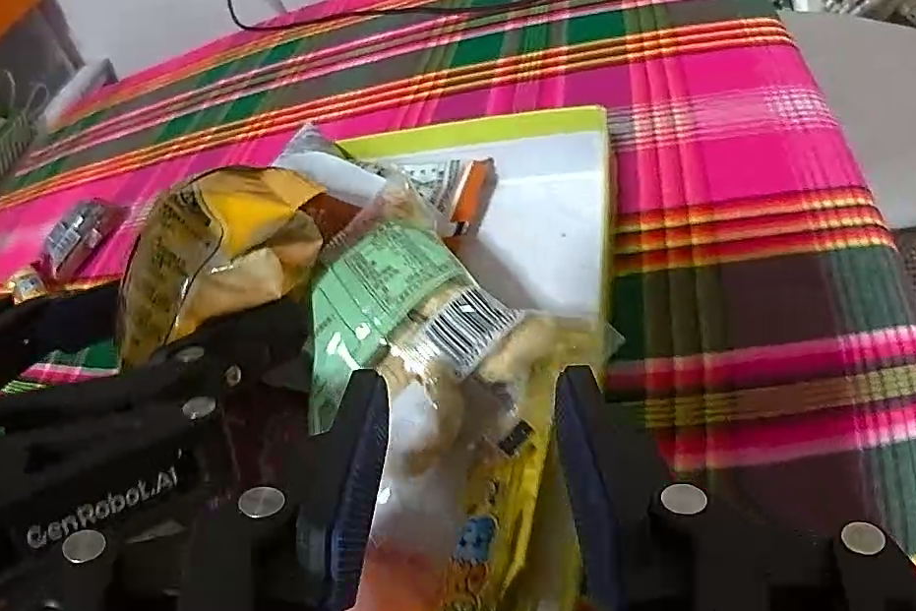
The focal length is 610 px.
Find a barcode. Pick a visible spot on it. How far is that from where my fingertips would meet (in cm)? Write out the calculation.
Where the fingertips would meet: pixel (474, 395), depth ≈ 12.9 cm
Barcode: pixel (462, 334), depth ≈ 15.6 cm
Forward = object depth − fingertip depth = 15.6 − 12.9 = 2.7 cm
Right of the fingertips ≈ -0.3 cm
Down from the fingertips ≈ -0.9 cm
Distance = √(forward² + right² + down²) = √(2.7² + (-0.3)² + (-0.9)²) = 2.9 cm
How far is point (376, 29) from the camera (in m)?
0.44
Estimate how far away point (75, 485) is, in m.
0.08
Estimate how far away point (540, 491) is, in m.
0.15
